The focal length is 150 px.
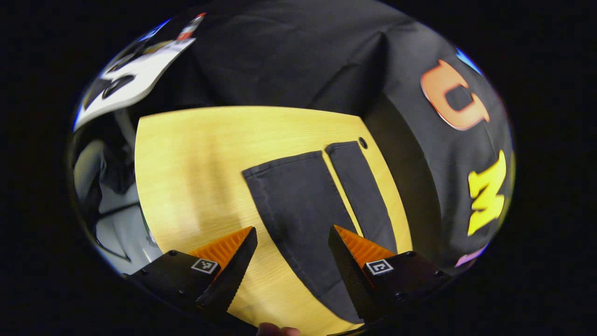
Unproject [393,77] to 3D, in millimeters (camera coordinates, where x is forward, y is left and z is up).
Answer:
(392, -386, 430)

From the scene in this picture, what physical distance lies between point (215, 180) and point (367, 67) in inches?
28.13

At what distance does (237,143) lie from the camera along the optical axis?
237mm

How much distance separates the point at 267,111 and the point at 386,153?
529mm

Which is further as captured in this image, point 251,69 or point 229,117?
point 251,69

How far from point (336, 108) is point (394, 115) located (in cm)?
31.2

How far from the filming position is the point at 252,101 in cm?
62.9

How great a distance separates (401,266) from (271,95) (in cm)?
75.2

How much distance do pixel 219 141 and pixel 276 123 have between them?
0.133 metres

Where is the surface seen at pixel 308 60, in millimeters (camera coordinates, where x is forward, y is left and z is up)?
(444, -41, 503)

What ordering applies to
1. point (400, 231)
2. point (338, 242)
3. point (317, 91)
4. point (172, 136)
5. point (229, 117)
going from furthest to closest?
point (317, 91), point (400, 231), point (229, 117), point (172, 136), point (338, 242)

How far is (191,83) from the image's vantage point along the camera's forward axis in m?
0.417

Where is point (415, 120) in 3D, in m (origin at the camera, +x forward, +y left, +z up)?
(0.406, -0.447, 0.220)

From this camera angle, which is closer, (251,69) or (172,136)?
(172,136)

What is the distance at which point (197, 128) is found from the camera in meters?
0.205

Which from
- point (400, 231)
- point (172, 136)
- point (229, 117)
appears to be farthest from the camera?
point (400, 231)

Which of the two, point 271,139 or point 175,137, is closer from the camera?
point 175,137

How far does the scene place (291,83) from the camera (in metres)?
0.556

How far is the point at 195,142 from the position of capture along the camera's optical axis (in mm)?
195

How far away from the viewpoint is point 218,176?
7.83 inches

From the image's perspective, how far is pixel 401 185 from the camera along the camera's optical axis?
537 millimetres

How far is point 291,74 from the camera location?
510 mm

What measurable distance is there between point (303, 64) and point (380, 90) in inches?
13.48
